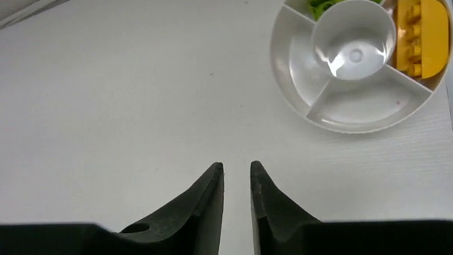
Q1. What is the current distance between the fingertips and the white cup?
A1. About 23.2 centimeters.

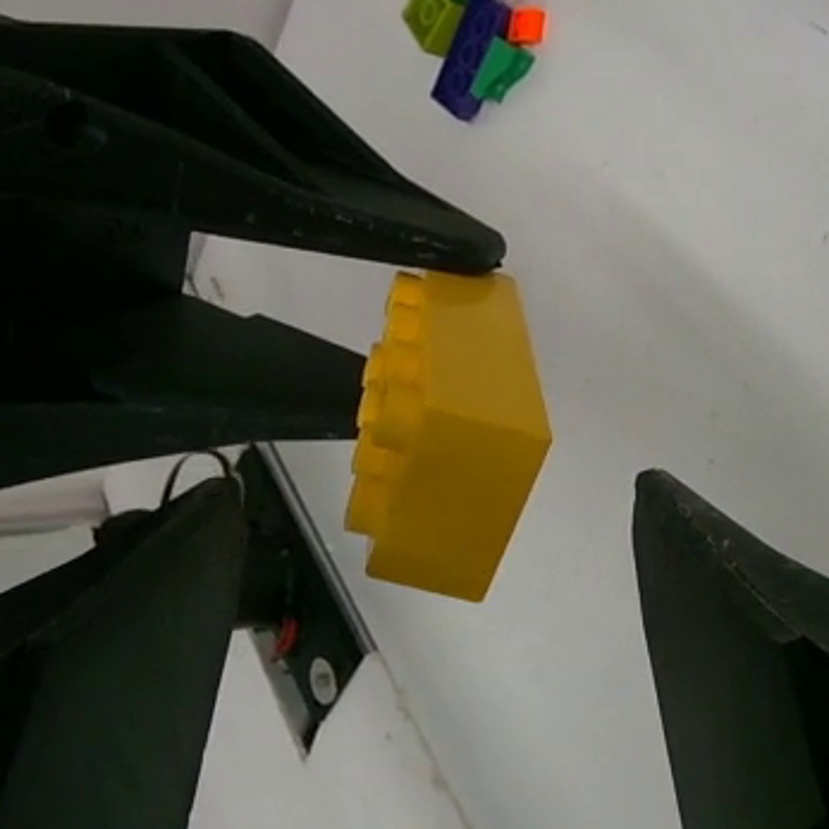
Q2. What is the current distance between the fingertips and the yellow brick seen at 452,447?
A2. About 1.8 centimeters.

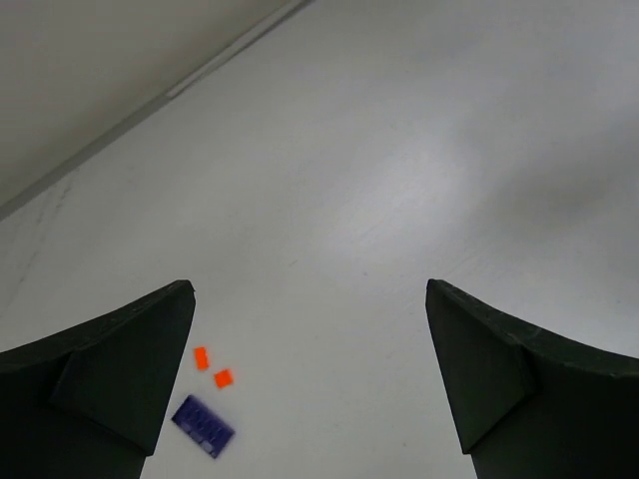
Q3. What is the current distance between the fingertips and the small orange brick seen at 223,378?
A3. About 32.6 centimeters.

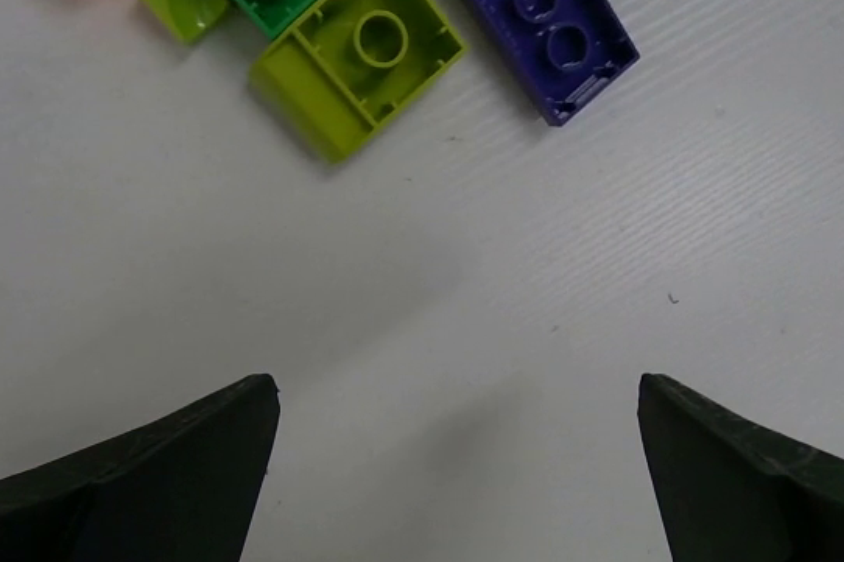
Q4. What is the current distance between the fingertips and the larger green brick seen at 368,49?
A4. About 8.9 centimeters.

